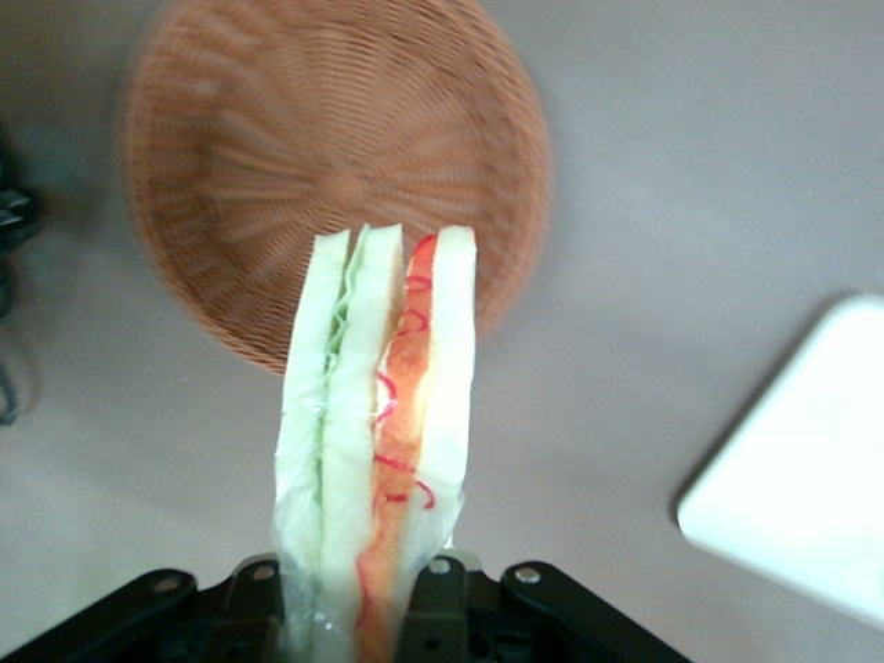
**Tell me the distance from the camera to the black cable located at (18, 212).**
40.7 cm.

